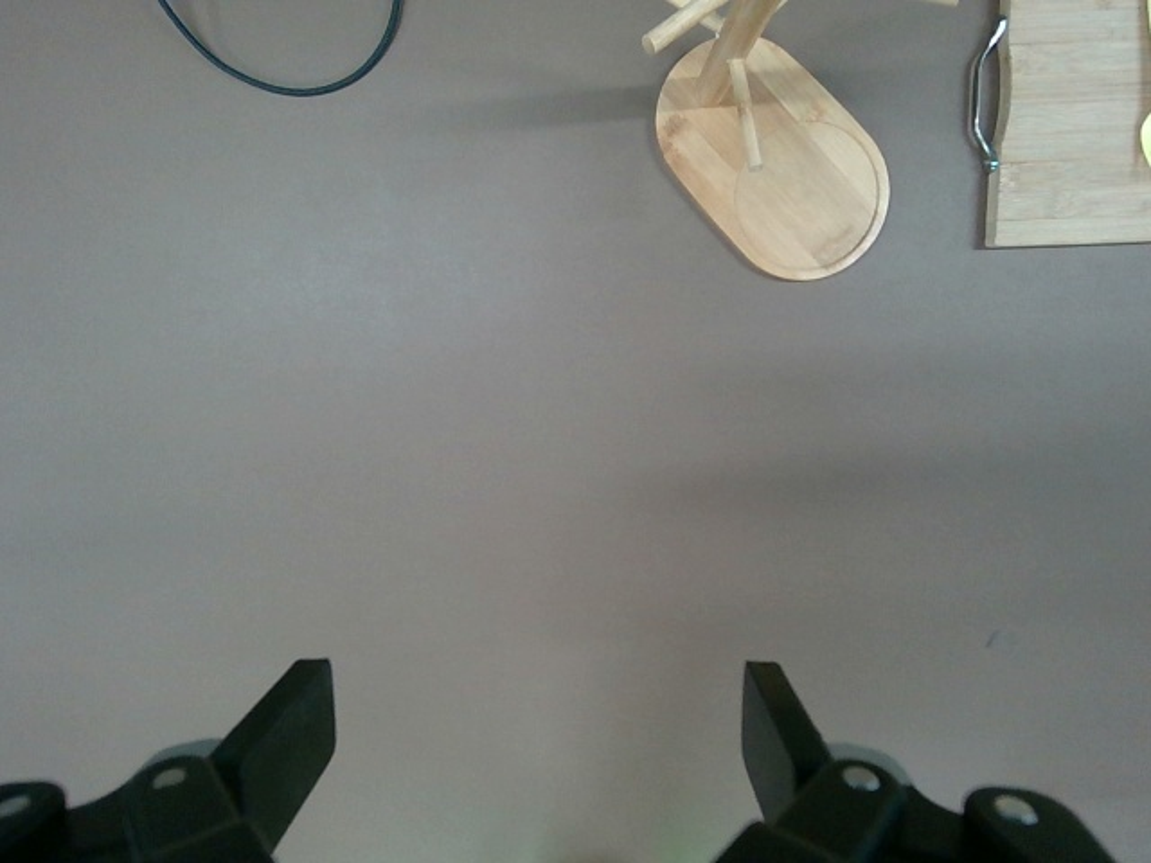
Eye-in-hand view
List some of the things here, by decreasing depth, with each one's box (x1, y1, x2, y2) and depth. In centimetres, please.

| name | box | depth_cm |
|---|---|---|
| wooden mug tree | [642, 0, 890, 280] | 57.2 |
| wooden tray | [986, 0, 1151, 246] | 55.0 |

